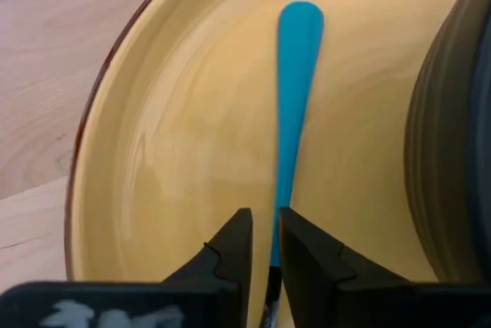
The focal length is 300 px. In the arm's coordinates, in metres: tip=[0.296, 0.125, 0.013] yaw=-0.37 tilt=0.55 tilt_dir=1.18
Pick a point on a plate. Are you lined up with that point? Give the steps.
Plate: at (168, 158)
Spot straight below the gripper: (260, 219)
Offset right in the picture ≈ -0.037 m
Offset up in the picture ≈ 0.024 m
Picture right, in the arm's axes = (cos(yaw), sin(yaw)) = (cos(-0.37), sin(-0.37)) = (0.932, -0.362)
Picture up, in the arm's axes = (-sin(yaw), cos(yaw)) = (0.362, 0.932)
Move = offset right × picture right + offset up × picture up = -0.037 × (0.932, -0.362) + 0.024 × (0.362, 0.932) = (-0.026, 0.036) m
Goal = tip + move = (0.296, 0.125) + (-0.026, 0.036) = (0.270, 0.161) m
Length of the move = √((-0.026)² + 0.036²) = 0.044 m
Lined up (within 0.02 m)? 0.044 ≥ 0.02, so no
